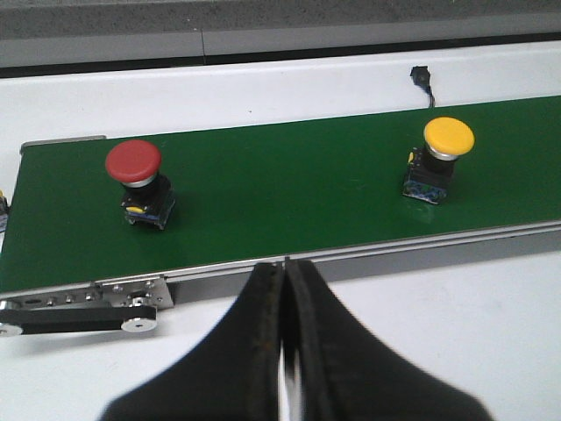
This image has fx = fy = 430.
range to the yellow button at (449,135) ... 13.1 inches
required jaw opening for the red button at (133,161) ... 1.5 inches
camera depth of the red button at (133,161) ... 12.3 inches
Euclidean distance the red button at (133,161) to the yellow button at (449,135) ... 9.4 inches
